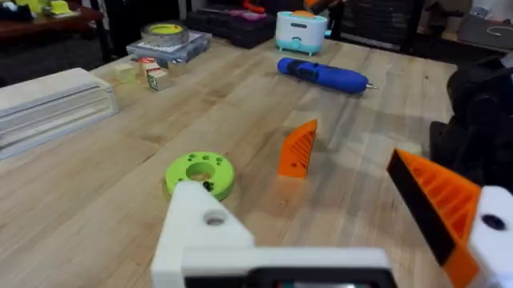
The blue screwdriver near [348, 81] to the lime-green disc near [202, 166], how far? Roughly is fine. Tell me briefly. Estimated: 15 inches.
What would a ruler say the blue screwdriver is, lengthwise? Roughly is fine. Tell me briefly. Best guess, 9 inches.
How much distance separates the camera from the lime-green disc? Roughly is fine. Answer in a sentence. It's roughly 16 inches from the lens.
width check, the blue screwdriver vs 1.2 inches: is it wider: yes
